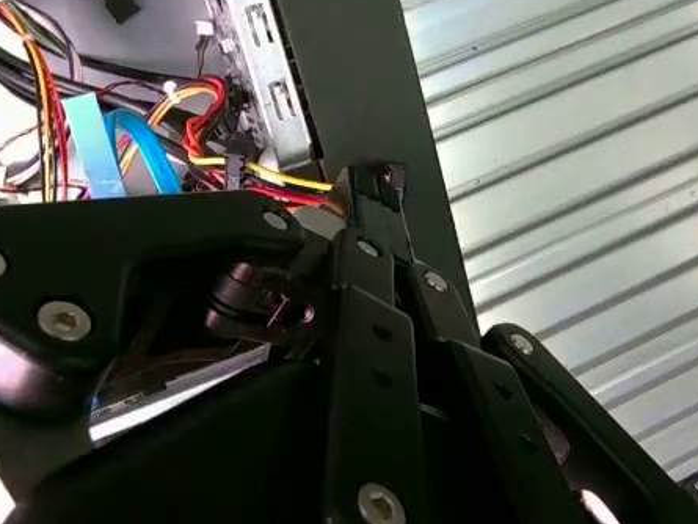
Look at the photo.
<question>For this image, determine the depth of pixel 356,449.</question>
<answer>Depth: 72 millimetres.</answer>
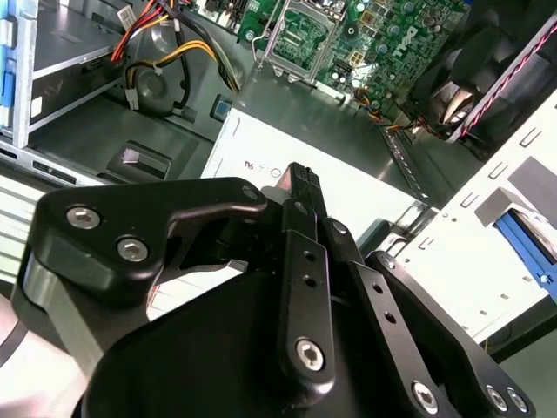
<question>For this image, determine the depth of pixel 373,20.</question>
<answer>Depth: 284 millimetres.</answer>
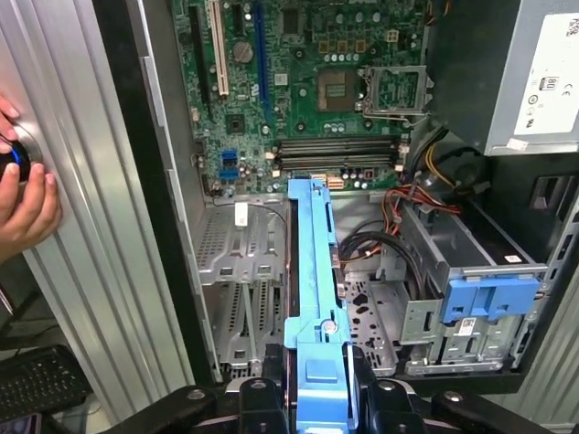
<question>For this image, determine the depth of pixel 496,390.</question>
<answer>Depth: 396 millimetres.</answer>
